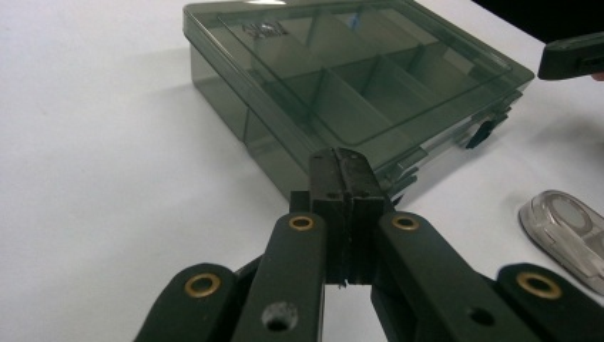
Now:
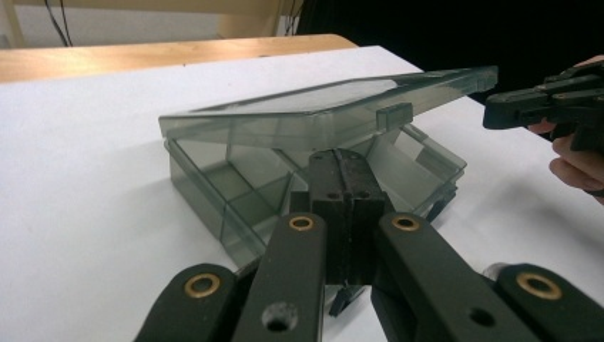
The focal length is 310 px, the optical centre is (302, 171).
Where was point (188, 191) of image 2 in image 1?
[210, 89]
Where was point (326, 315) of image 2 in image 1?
hidden
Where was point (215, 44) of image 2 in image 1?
out of view
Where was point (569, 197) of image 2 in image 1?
out of view
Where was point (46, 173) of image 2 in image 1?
[60, 63]
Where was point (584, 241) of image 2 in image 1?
out of view
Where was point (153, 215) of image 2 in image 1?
[172, 113]
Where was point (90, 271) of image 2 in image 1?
[106, 158]
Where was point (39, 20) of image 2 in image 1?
out of view
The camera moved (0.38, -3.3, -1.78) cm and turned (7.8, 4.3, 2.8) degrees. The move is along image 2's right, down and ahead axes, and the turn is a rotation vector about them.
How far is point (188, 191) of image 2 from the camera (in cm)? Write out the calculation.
Match in image 1: (210, 89)
Lens distortion: small
Corrected for the turn = (210, 89) rotated by (-7.8, -4.3, -2.8) degrees = (184, 136)
Parallax in y = 136 - 191 = -55 px
Pixels from centre = 136 - 171 = -35 px
Depth = (focal length · move down - pixels from centre · move ahead) / parallax = (310 · (-3.3) - (-35) · (-1.78)) / (-55) = (-1023 - 62.3) / (-55) = -1085.3 / (-55) = 19.7 cm
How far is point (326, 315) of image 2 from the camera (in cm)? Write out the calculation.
Match in image 1: hidden, so can't triangulate
Estimated depth ≈ 17.3 cm
